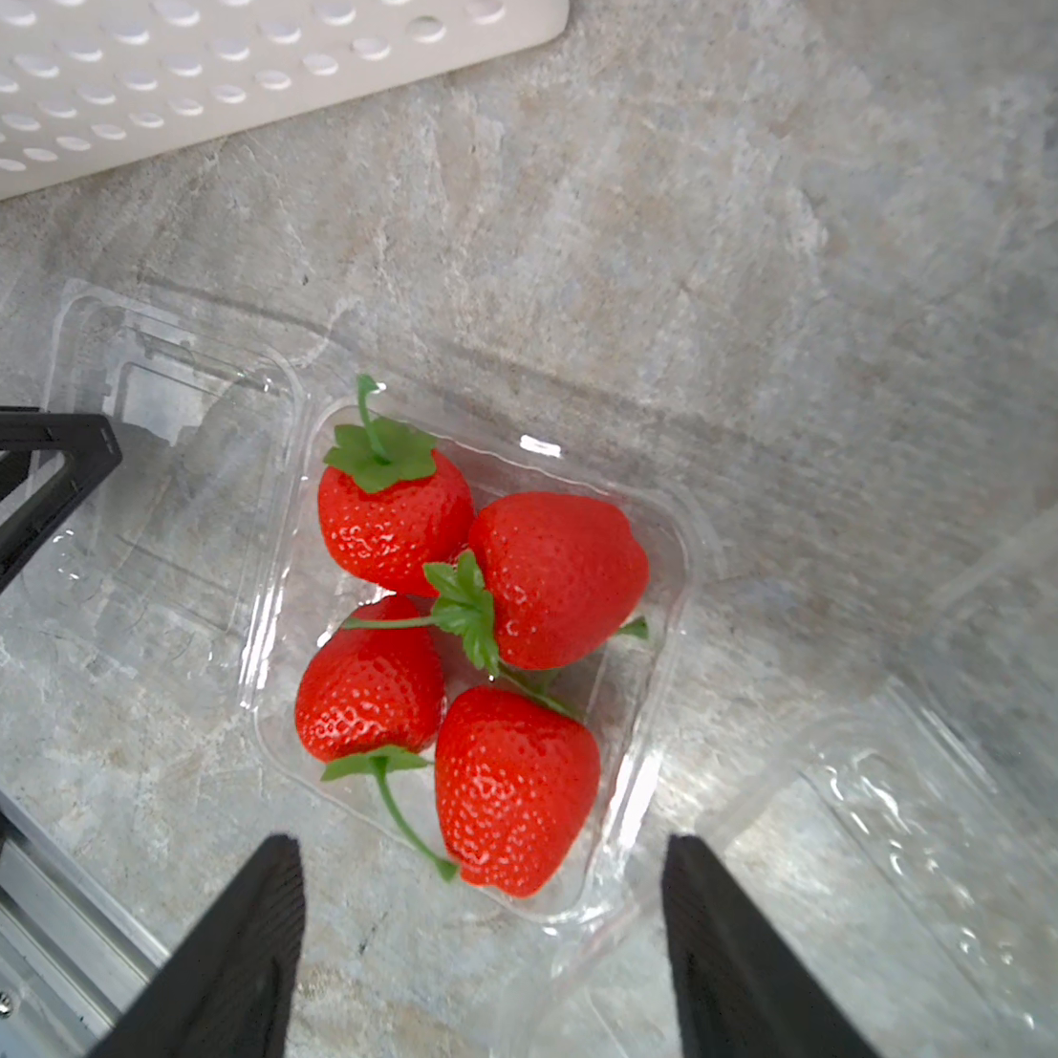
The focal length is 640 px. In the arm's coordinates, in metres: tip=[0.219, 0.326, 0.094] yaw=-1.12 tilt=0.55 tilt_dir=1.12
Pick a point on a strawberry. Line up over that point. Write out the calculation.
Strawberry: pixel (518, 760)
Going straight down, the gripper lands at: (590, 722)
Error right in the picture: about -0.012 m
Error up in the picture: about -0.005 m
Picture right, in the arm's axes = (cos(yaw), sin(yaw)) = (cos(-1.12), sin(-1.12)) = (0.436, -0.900)
Picture up, in the arm's axes = (-sin(yaw), cos(yaw)) = (0.900, 0.436)
Move = error right * picture right + error up * picture up = -0.012 * (0.436, -0.900) + (-0.005) * (0.900, 0.436) = (-0.010, 0.009) m
Goal = tip + move = (0.219, 0.326) + (-0.010, 0.009) = (0.209, 0.335) m
Length of the move = sqrt((-0.010)^2 + 0.009^2) = 0.013 m
Lined up to begin with (within 0.02 m)? 0.013 < 0.02, so yes
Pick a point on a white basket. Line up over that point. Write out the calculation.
White basket: pixel (72, 52)
Going straight down, the gripper lands at: (590, 722)
Error right in the picture: about -0.115 m
Error up in the picture: about 0.146 m
Picture right, in the arm's axes = (cos(yaw), sin(yaw)) = (cos(-1.12), sin(-1.12)) = (0.436, -0.900)
Picture up, in the arm's axes = (-sin(yaw), cos(yaw)) = (0.900, 0.436)
Move = error right * picture right + error up * picture up = -0.115 * (0.436, -0.900) + 0.146 * (0.900, 0.436) = (0.081, 0.167) m
Goal = tip + move = (0.219, 0.326) + (0.081, 0.167) = (0.300, 0.493) m
Length of the move = sqrt(0.081^2 + 0.167^2) = 0.186 m
Lined up to begin with (within 0.02 m)? 0.186 >= 0.02, so no
